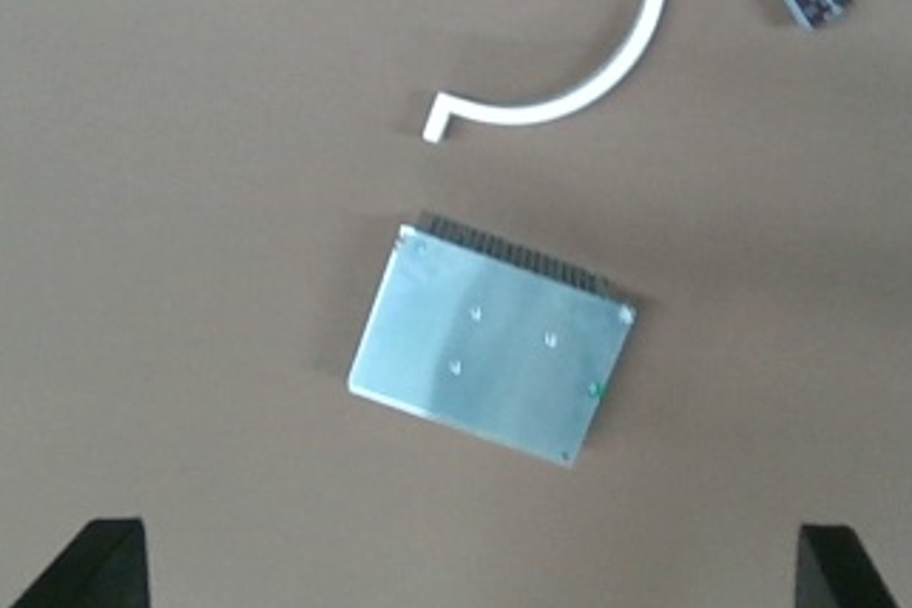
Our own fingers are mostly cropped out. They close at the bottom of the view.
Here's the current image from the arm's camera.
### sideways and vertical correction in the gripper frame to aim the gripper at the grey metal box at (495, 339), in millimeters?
14 millimeters left, then 65 millimeters down.

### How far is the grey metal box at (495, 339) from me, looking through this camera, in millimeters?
585 millimeters.

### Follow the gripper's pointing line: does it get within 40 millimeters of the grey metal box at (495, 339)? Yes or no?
No.

